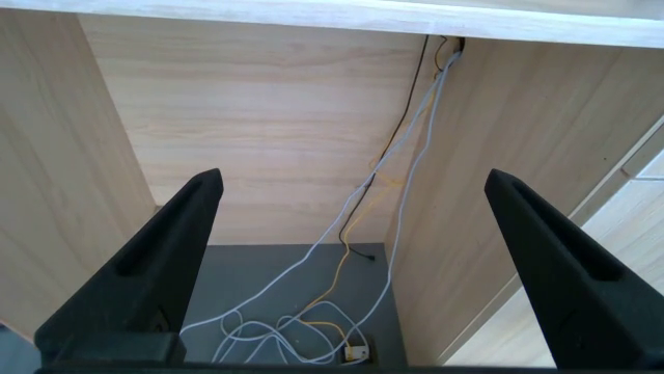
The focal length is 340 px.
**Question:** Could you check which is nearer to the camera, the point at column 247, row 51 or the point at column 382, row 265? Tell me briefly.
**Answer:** Closer: the point at column 247, row 51

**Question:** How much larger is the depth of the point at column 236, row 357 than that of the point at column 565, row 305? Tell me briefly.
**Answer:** 87 cm more distance.

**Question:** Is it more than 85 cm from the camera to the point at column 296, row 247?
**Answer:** Yes

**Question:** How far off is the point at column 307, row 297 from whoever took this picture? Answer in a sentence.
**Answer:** The depth is 106 cm.

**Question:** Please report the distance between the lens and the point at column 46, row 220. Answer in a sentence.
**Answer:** That's 55 cm.

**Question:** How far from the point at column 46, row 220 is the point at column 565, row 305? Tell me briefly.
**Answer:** Somewhere around 70 cm.

